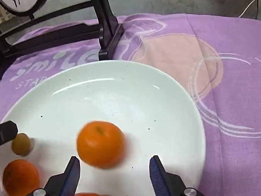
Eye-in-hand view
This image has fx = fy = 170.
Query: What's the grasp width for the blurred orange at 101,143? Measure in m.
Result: About 0.048 m.
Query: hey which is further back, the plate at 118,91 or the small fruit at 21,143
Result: The plate.
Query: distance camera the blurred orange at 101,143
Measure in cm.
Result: About 14.8 cm.
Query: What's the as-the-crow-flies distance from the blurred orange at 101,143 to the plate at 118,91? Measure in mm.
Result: About 97 mm.
